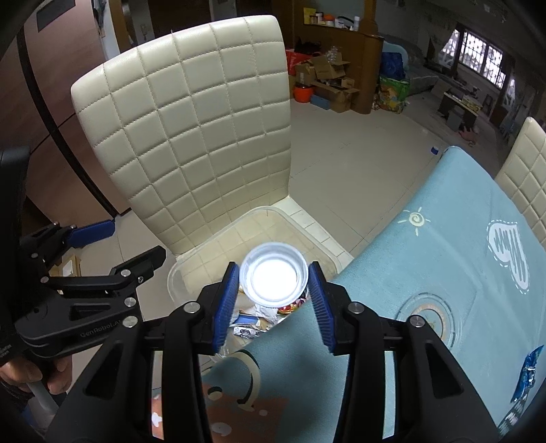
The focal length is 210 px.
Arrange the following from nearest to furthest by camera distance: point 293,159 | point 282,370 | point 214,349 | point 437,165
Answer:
point 214,349, point 282,370, point 437,165, point 293,159

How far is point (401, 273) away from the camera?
0.604 ft

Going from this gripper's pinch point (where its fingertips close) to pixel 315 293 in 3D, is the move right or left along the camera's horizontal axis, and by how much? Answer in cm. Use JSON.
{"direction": "right", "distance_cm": 2.1}

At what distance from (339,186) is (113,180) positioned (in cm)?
122.8

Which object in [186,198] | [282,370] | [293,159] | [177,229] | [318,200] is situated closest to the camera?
[282,370]

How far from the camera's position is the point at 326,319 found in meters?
0.08

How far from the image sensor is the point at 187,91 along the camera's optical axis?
0.938 ft

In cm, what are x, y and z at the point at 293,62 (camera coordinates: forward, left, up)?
(170.0, -21.5, 158.7)

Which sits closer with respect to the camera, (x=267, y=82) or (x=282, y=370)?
(x=282, y=370)

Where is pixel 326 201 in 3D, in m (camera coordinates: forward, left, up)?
(1.220, -0.320, 0.101)

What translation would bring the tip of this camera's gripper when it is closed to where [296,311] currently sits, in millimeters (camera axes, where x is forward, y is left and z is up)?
(56, -21, -52)

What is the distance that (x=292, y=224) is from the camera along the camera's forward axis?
1.319 ft

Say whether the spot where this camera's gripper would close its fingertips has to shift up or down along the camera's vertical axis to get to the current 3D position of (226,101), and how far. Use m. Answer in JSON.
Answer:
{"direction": "up", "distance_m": 0.249}

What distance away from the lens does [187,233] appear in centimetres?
50.3

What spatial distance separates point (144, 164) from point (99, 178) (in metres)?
1.04

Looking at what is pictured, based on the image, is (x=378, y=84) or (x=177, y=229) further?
(x=378, y=84)

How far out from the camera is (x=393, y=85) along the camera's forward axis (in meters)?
1.66

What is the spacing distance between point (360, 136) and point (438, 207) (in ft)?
5.31

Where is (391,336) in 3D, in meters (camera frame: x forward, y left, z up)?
(0.062, -0.046, -0.045)

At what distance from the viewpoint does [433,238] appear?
203 millimetres

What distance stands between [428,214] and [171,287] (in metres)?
0.42

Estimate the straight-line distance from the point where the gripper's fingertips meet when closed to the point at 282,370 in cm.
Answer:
9.2

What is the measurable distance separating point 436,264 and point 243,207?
476mm

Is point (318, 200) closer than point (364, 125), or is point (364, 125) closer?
point (318, 200)

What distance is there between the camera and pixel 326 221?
1.14 m

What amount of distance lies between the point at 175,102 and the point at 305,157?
1.26 meters

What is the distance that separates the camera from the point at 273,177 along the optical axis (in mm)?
540
